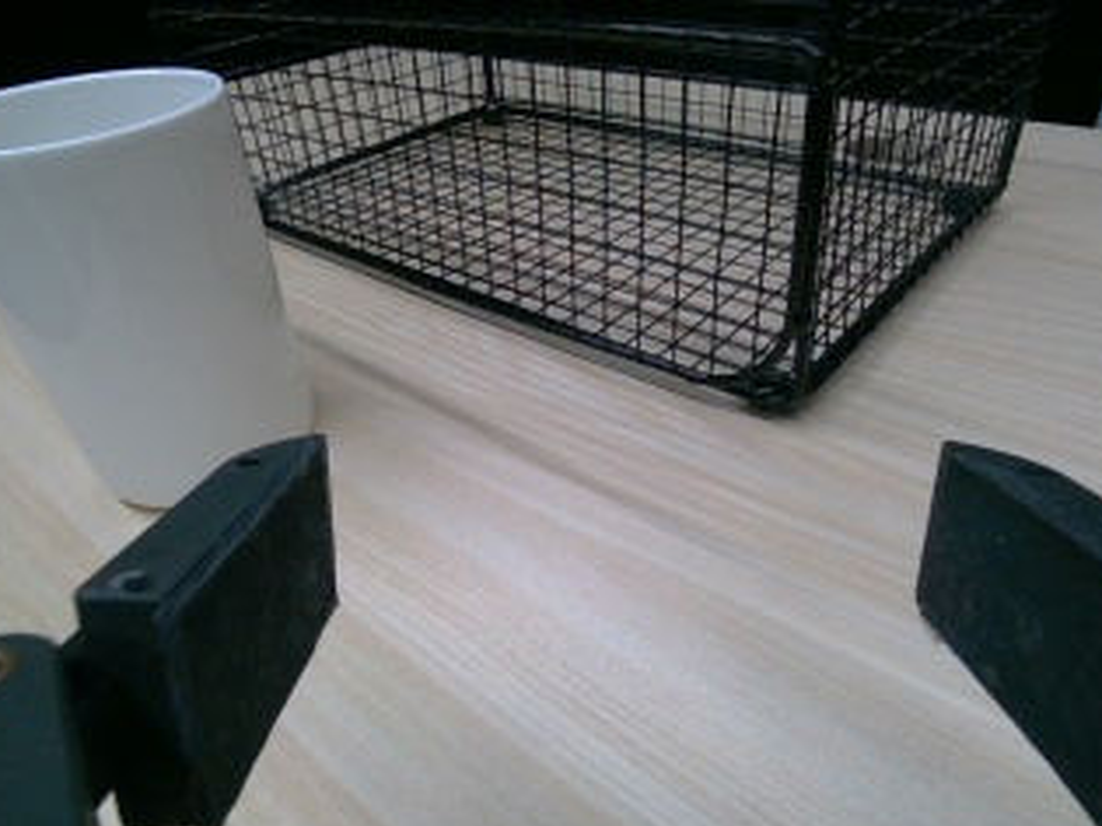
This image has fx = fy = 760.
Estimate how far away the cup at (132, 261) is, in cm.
17.6
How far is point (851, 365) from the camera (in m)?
0.251
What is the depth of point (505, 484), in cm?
21.5
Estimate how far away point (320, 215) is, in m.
0.383
